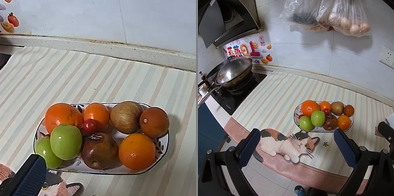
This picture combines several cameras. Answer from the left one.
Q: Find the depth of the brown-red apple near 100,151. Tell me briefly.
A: Close to 33.6 cm.
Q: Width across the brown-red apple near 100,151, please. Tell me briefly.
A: I'd say 6.3 cm.
